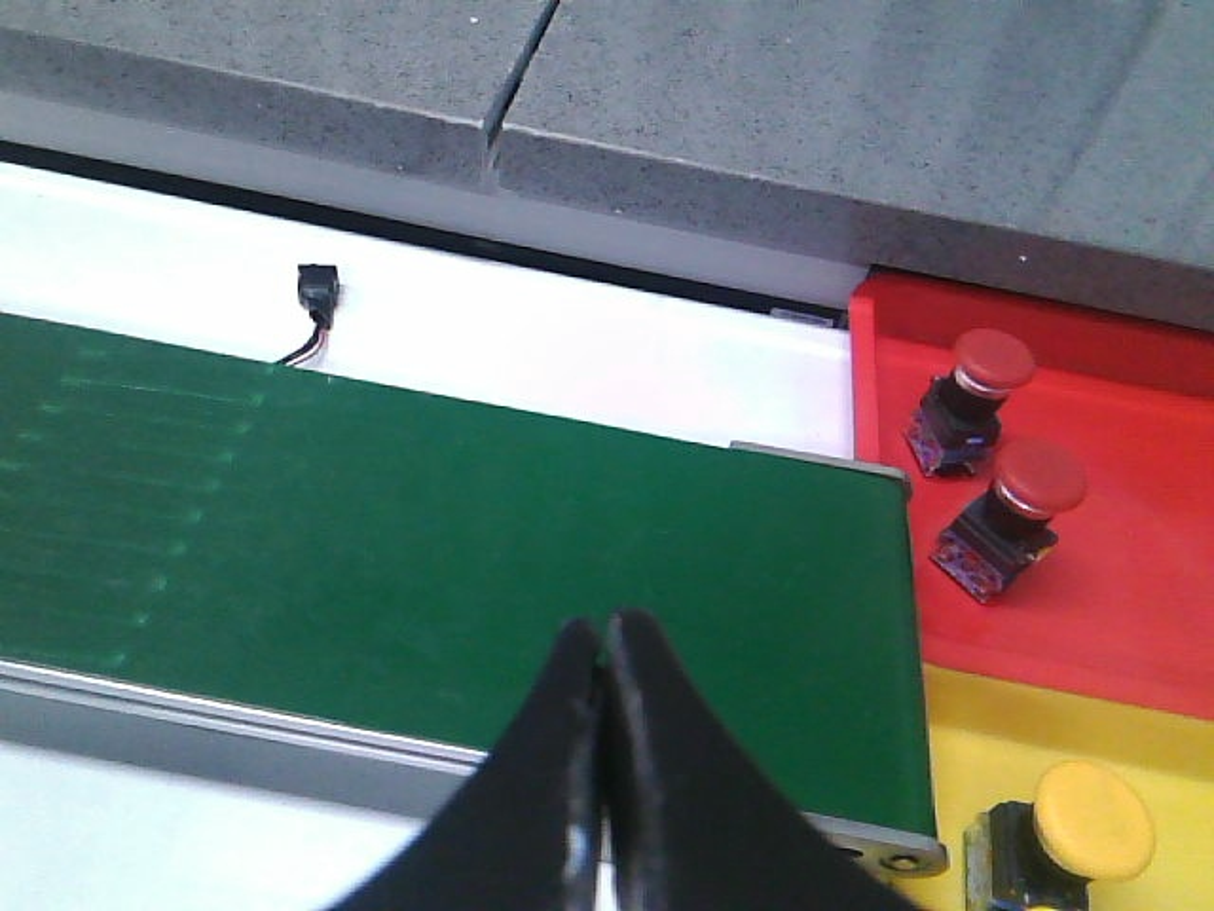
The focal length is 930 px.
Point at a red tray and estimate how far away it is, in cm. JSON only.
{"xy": [1110, 617], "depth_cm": 43.8}
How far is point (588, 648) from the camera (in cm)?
10.2
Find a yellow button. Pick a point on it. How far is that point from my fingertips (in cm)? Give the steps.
Where the fingertips would meet: pixel (624, 690), depth ≈ 11.7 cm
Yellow button: pixel (1093, 824), depth ≈ 29.8 cm
Forward = object depth - fingertip depth = 29.8 - 11.7 = 18.1 cm
Right of the fingertips ≈ 15.3 cm
Down from the fingertips ≈ 9.2 cm
Distance = sqrt(forward^2 + right^2 + down^2) = sqrt(18.1^2 + 15.3^2 + 9.2^2) = 25.4 cm
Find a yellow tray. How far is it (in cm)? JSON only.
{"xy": [1000, 731], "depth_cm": 39.1}
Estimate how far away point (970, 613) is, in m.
0.432
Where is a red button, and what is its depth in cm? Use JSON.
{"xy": [993, 355], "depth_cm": 43.7}
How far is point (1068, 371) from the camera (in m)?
0.545
